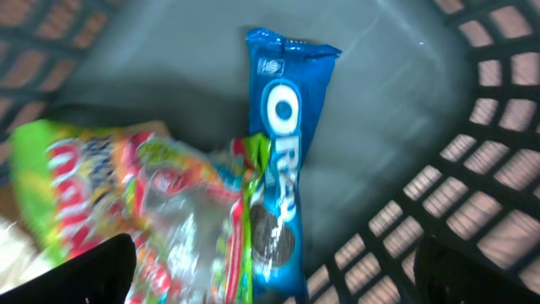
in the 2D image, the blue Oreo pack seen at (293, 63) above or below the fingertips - above
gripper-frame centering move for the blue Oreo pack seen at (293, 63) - right: 1.6 centimetres, then up: 4.3 centimetres
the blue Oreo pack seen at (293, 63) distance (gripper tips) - 14.1 centimetres
